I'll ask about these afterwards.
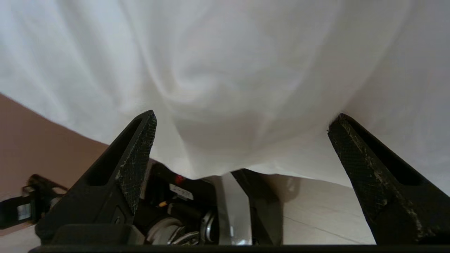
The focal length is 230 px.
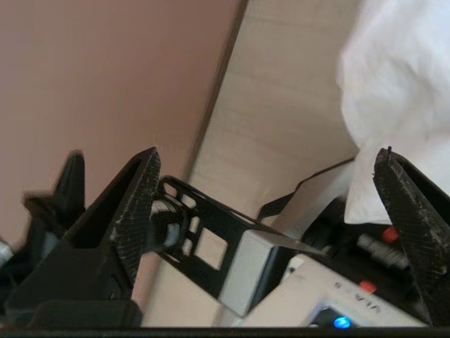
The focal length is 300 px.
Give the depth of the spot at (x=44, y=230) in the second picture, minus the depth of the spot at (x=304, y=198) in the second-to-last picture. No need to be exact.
-355 millimetres

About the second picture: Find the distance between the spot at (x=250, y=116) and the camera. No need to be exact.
1084 millimetres

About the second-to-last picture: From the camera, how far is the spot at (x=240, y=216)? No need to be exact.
582 millimetres

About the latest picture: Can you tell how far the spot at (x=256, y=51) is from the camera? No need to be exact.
1007 millimetres

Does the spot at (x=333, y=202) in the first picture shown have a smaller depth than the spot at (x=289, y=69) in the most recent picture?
Yes

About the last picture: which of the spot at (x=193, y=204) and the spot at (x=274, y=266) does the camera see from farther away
The spot at (x=193, y=204)

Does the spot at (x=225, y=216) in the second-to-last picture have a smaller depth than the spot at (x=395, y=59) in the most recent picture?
No

